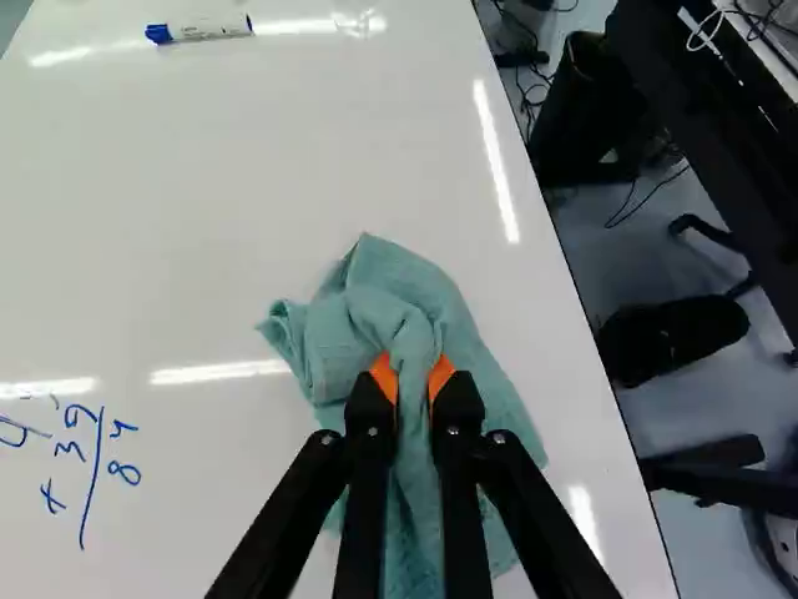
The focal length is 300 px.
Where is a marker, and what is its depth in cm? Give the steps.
Location: (206, 28)
Edges: (146, 34), (250, 24)
Size in the image = √((250 − 146)² + (34 − 24)²) = 104 px
Real size ≈ 12.0 cm
Depth = focal length × real size / size in the image = 300 × 12.0 / 104 = 34.6 cm
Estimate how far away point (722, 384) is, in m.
1.02
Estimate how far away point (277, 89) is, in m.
0.31
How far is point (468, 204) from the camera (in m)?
0.27
